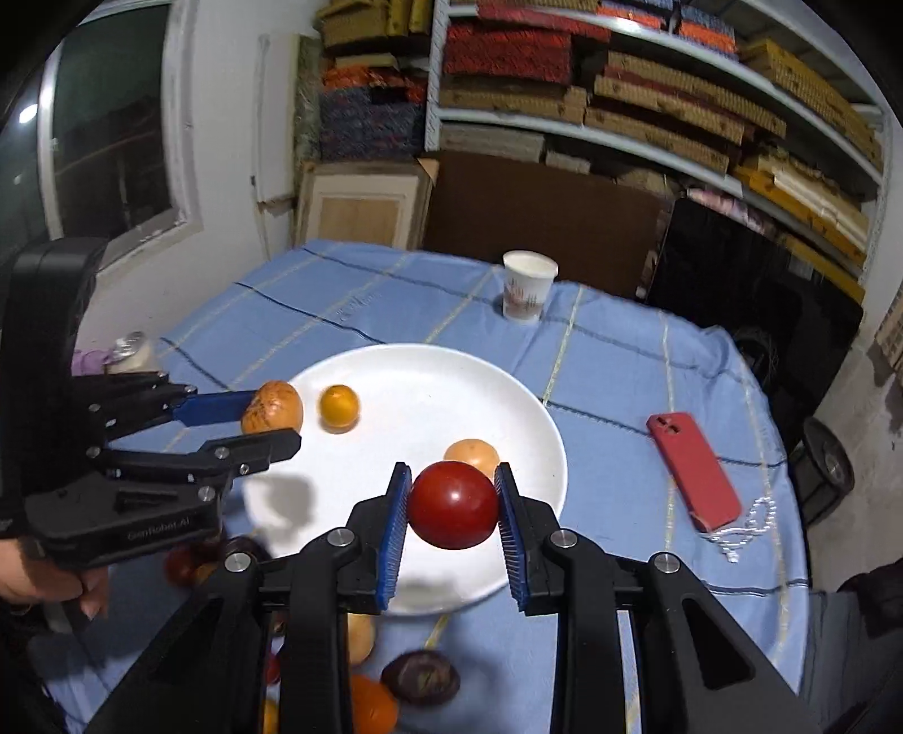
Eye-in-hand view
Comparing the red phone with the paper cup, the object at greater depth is the paper cup.
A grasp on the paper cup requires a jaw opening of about 60 millimeters.
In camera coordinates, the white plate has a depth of 339 millimeters.
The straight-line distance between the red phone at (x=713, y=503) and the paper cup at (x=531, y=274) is 336 millimeters.
